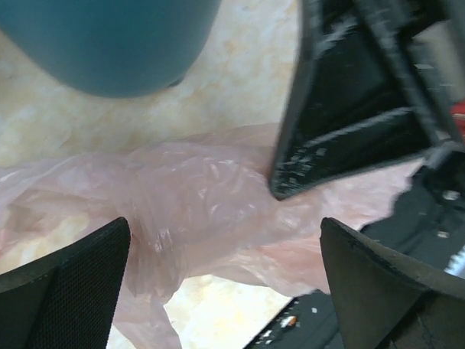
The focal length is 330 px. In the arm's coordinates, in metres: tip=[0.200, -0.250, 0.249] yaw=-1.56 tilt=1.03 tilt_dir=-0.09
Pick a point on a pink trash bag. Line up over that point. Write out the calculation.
Pink trash bag: at (186, 189)
Spot straight below the gripper: (216, 227)
Gap right in the image ≈ -0.016 m
Gap up in the image ≈ 0.020 m
Image right, in the arm's axes = (cos(yaw), sin(yaw)) = (cos(-1.56), sin(-1.56)) = (0.011, -1.000)
Image up, in the arm's axes = (-sin(yaw), cos(yaw)) = (1.000, 0.011)
Move = gap right × image right + gap up × image up = -0.016 × (0.011, -1.000) + 0.020 × (1.000, 0.011) = (0.020, 0.016) m
New position = tip + move = (0.200, -0.250) + (0.020, 0.016) = (0.220, -0.234) m
Length of the move = √(0.020² + 0.016²) = 0.026 m
Lined up before the move (within 0.02 m)? 0.026 ≥ 0.02, so no
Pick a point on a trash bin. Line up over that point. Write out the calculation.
Trash bin: at (118, 47)
Spot straight below the gripper: (216, 227)
Gap right in the image ≈ -0.063 m
Gap up in the image ≈ 0.126 m
Image right, in the arm's axes = (cos(yaw), sin(yaw)) = (cos(-1.56), sin(-1.56)) = (0.011, -1.000)
Image up, in the arm's axes = (-sin(yaw), cos(yaw)) = (1.000, 0.011)
Move = gap right × image right + gap up × image up = -0.063 × (0.011, -1.000) + 0.126 × (1.000, 0.011) = (0.125, 0.064) m
New position = tip + move = (0.200, -0.250) + (0.125, 0.064) = (0.325, -0.186) m
Length of the move = √(0.125² + 0.064²) = 0.140 m
Lined up before the move (within 0.02 m)? 0.140 ≥ 0.02, so no
